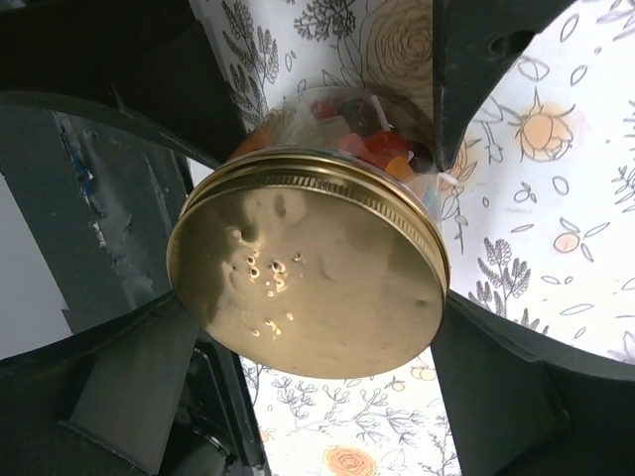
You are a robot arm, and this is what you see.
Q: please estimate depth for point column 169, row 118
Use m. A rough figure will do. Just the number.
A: 0.12
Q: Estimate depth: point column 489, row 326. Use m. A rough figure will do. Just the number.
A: 0.10
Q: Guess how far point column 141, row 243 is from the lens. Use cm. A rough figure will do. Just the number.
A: 22
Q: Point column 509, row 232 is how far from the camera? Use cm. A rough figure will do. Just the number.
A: 16
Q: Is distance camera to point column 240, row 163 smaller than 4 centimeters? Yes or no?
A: No.
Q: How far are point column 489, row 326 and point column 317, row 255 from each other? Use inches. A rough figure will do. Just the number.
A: 2
